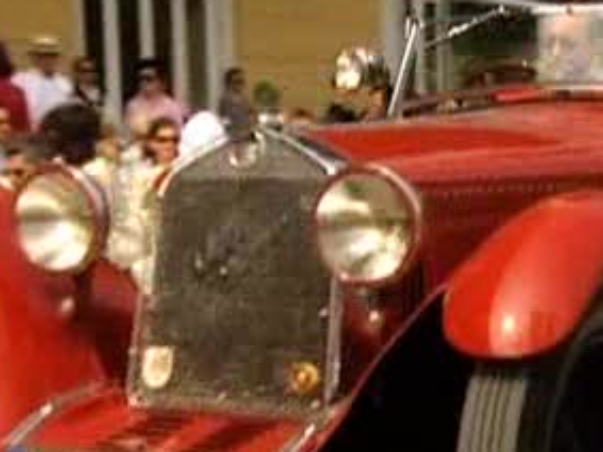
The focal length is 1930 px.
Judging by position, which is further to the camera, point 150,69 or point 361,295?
point 150,69

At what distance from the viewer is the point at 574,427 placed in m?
4.47

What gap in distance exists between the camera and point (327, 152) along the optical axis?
15.3ft

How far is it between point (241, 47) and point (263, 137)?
1255 centimetres

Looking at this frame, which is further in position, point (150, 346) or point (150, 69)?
point (150, 69)

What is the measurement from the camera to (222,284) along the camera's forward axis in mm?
4712

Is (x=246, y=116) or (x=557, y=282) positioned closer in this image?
(x=557, y=282)

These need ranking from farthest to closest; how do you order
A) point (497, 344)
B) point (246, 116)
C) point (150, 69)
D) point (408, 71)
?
point (150, 69) → point (408, 71) → point (246, 116) → point (497, 344)

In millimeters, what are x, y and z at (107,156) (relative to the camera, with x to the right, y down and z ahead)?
(-1008, -360, 10077)

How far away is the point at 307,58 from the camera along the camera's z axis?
716 inches

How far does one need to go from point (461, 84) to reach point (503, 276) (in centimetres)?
237

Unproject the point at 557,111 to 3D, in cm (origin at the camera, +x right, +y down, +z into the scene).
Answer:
(79, -35, 595)

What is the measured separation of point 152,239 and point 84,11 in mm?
10726

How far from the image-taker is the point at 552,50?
6.44 m

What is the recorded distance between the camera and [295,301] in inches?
181

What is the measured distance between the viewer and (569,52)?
640 cm

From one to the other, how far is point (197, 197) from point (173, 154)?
5925mm

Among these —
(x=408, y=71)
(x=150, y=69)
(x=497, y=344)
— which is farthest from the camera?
(x=150, y=69)

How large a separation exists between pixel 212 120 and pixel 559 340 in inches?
282

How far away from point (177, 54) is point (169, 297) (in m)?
12.1

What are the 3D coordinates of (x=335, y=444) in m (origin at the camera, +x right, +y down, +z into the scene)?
(0.08, 0.51, 4.53)

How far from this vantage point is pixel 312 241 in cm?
458

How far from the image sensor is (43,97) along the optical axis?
501 inches
